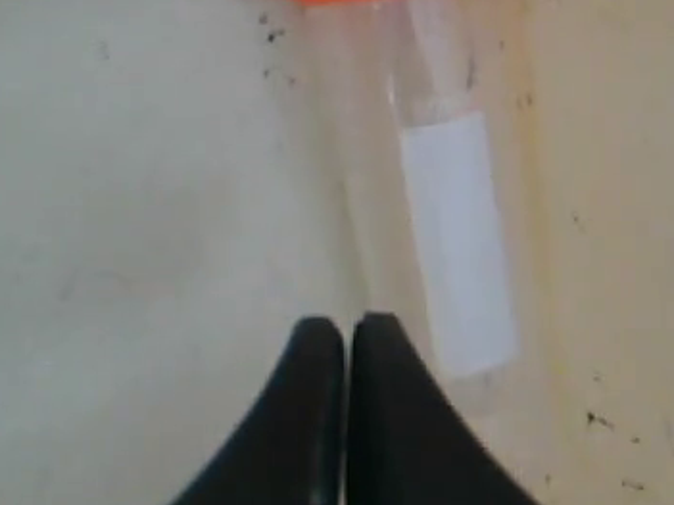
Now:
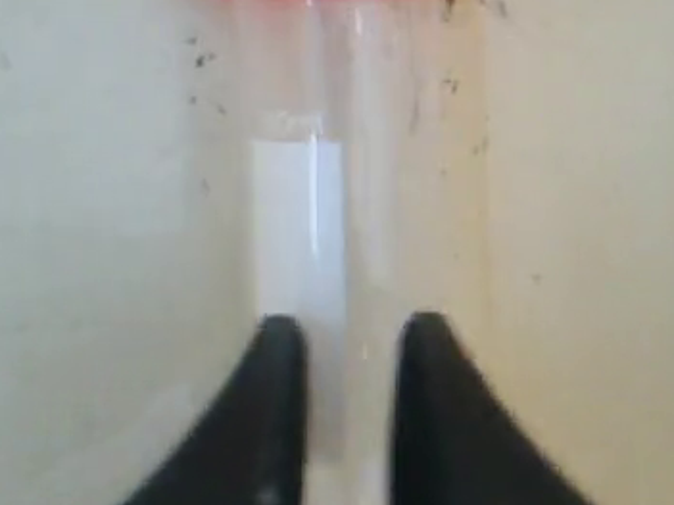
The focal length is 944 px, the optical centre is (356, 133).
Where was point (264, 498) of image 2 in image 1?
on the gripper
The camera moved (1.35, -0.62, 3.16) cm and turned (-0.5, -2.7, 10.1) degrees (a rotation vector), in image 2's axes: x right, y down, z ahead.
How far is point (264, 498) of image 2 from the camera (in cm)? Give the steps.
In image 1: it moves with the camera, so can't triangulate
Depth ≈ 7.7 cm
